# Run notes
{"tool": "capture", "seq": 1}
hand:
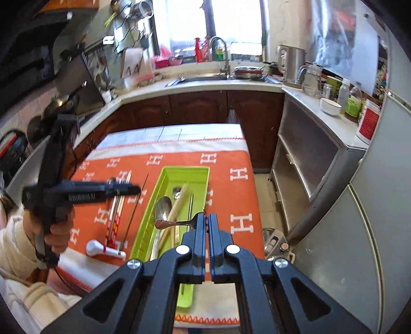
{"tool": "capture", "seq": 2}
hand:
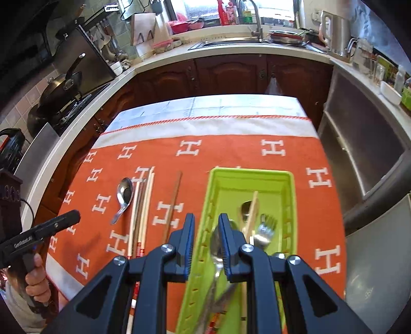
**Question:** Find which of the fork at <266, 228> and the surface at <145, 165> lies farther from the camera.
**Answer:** the surface at <145, 165>

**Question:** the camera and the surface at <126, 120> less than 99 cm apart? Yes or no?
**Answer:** yes

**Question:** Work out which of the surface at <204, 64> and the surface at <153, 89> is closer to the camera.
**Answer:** the surface at <204, 64>

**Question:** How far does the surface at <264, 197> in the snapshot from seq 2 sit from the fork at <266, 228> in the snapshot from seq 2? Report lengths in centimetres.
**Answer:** 5.7 cm

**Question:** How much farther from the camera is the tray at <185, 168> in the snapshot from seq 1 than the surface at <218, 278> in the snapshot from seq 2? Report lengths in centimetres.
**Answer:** 20.3 cm

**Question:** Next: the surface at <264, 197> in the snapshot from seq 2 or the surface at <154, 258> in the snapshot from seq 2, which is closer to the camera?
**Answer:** the surface at <154, 258> in the snapshot from seq 2

